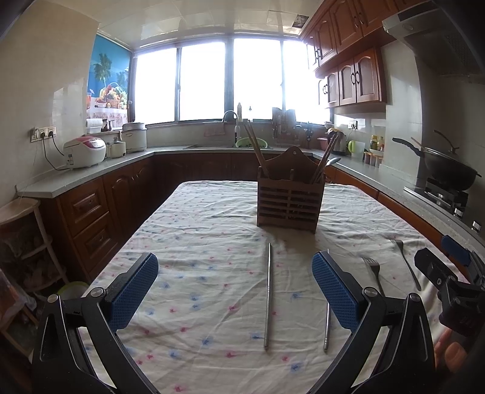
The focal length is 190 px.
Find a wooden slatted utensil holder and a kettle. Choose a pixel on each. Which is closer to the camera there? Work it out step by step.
Wooden slatted utensil holder: pixel (288, 201), depth ≈ 39.4 cm
Kettle: pixel (341, 145), depth ≈ 147.6 cm
Depths: 39.4 < 147.6
Closer: wooden slatted utensil holder
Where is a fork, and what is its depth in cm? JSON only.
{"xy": [371, 263], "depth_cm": 26.0}
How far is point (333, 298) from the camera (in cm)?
7.7
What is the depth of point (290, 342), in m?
0.164
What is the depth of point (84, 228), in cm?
76.4
